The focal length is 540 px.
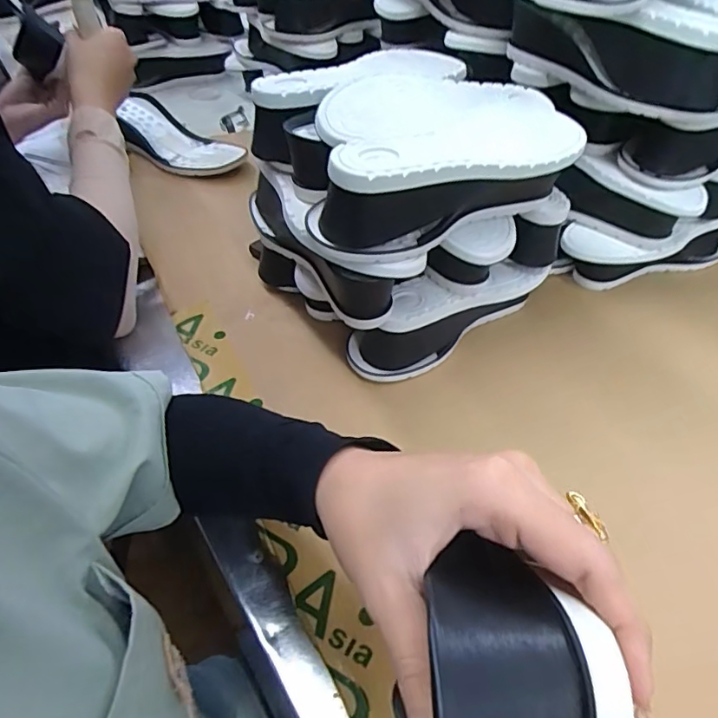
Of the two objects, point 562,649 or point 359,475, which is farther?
point 359,475

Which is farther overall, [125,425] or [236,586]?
[236,586]

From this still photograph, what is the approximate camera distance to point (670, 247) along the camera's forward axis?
0.597 m

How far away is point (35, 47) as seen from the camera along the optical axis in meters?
0.685

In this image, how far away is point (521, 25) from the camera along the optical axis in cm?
58.8

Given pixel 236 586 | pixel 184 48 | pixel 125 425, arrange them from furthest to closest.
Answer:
pixel 184 48 > pixel 236 586 > pixel 125 425

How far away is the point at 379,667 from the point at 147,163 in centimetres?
72.8

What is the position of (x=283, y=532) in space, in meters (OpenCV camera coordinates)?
(-0.057, 0.133, 0.409)

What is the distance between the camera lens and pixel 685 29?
0.449 meters

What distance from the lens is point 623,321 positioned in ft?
1.992

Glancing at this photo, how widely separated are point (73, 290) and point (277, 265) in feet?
0.680

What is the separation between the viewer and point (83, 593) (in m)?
0.273

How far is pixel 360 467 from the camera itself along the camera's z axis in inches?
8.69

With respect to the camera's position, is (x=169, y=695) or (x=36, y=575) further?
(x=169, y=695)

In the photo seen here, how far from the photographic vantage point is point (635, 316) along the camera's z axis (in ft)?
2.018

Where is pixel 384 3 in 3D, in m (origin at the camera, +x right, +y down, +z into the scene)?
(0.034, -0.479, 0.721)

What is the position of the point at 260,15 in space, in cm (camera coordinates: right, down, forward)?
(-16.4, -57.2, 89.1)

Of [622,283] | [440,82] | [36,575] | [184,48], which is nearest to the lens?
[36,575]

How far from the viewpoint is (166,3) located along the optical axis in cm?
99.3

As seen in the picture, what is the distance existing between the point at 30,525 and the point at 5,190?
1.156 feet

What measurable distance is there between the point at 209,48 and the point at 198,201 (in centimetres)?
52.2

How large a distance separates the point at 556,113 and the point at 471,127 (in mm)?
114

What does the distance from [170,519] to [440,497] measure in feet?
0.734
